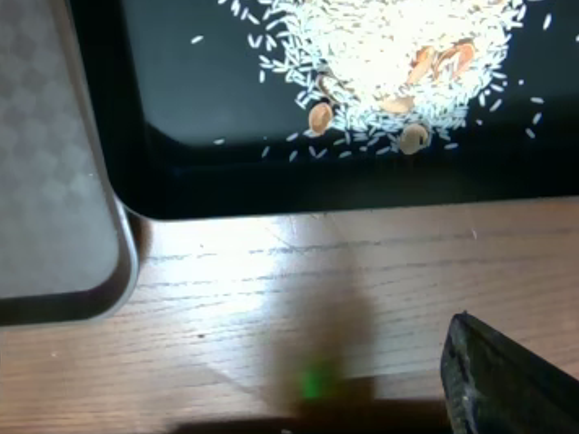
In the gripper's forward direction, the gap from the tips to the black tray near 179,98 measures 18.4 centimeters.
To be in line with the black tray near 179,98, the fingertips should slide 1.8 centimeters left.
